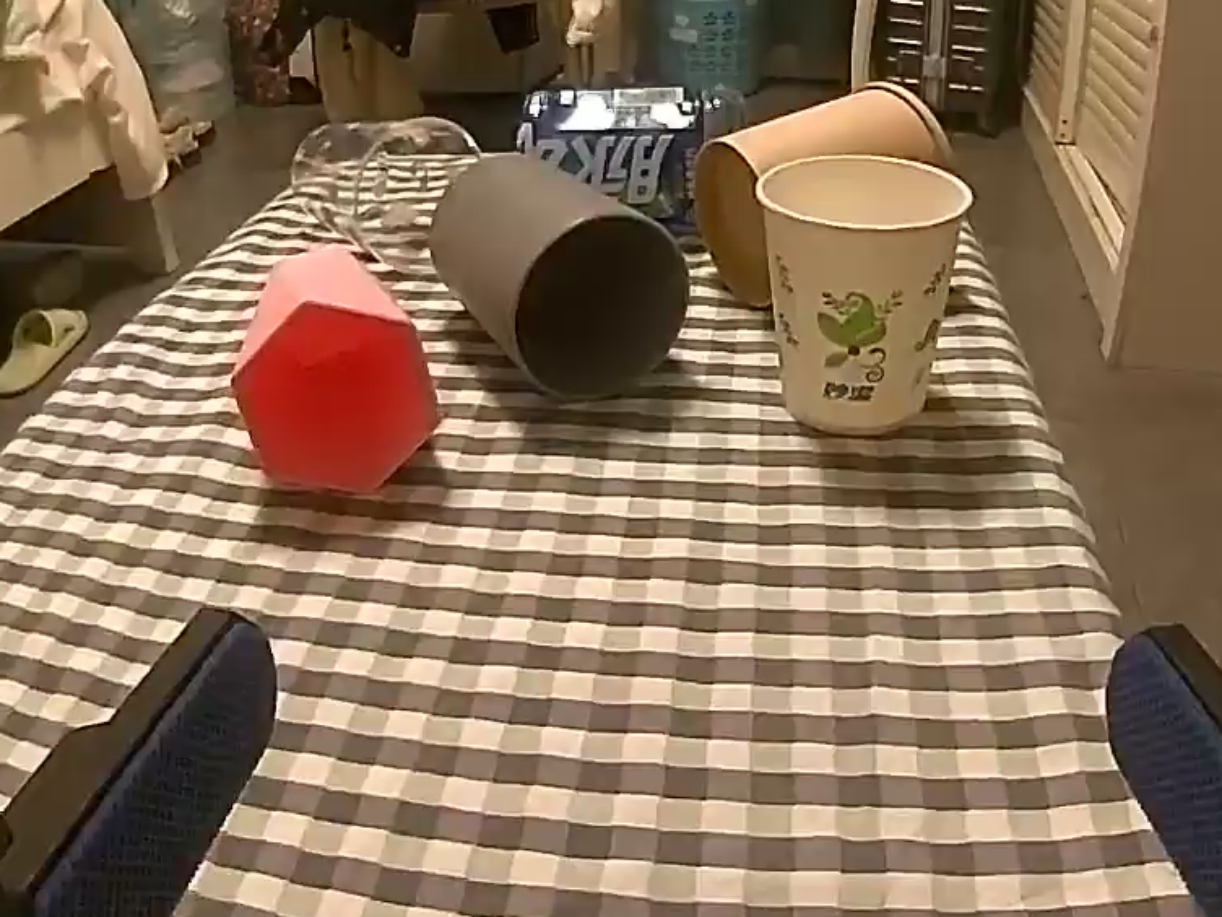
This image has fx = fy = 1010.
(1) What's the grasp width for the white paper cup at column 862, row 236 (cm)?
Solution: 5.7
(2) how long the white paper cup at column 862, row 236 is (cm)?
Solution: 10.0
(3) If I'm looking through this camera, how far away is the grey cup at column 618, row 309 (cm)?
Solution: 37.5
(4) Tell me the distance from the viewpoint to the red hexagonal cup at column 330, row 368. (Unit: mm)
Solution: 293
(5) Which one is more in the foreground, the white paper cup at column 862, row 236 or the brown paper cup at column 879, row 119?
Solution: white paper cup
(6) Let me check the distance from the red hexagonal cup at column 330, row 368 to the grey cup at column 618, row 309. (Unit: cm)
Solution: 11.8
